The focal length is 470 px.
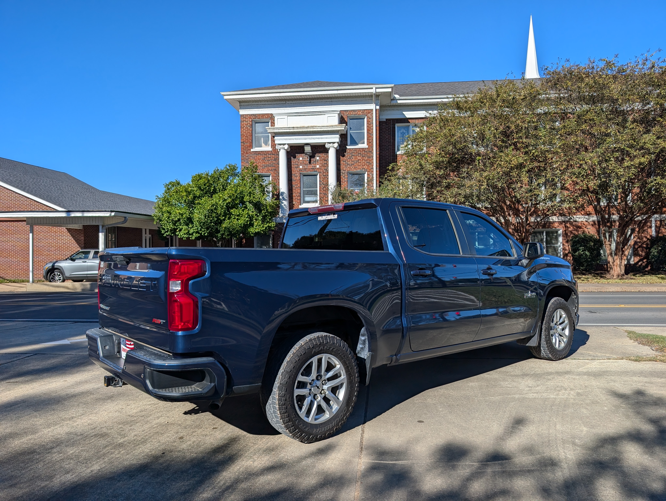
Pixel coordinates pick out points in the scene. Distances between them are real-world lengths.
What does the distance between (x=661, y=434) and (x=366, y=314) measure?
242cm

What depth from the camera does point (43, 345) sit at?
711 centimetres

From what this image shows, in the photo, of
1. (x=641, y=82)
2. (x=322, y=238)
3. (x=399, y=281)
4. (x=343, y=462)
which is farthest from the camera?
(x=641, y=82)

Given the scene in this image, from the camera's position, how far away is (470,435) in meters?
3.59

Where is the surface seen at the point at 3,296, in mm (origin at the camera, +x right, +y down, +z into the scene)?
(-12166, 1707, 17172)

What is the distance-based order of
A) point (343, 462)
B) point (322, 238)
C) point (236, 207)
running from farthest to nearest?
point (236, 207) > point (322, 238) > point (343, 462)

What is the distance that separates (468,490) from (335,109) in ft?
82.1

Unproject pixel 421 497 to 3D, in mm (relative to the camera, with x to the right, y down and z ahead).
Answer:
(517, 1441, 2717)

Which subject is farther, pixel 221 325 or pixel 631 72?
pixel 631 72

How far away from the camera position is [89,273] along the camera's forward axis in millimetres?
21078

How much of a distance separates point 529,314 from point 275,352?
3328mm

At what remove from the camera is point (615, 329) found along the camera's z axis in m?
8.29

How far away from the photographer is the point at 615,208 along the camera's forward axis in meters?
23.0

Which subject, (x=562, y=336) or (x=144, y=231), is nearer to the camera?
(x=562, y=336)

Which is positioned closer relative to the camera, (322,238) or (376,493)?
(376,493)

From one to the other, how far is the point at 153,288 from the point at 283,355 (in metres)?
1.02

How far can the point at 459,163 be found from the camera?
792 inches

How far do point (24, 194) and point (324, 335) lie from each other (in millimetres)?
27400

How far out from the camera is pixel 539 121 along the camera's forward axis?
18.8m

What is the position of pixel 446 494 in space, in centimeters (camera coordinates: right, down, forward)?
(67, 144, 275)

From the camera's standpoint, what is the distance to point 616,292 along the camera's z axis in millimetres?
16828

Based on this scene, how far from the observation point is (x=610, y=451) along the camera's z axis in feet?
10.8

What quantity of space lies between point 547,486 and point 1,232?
1166 inches
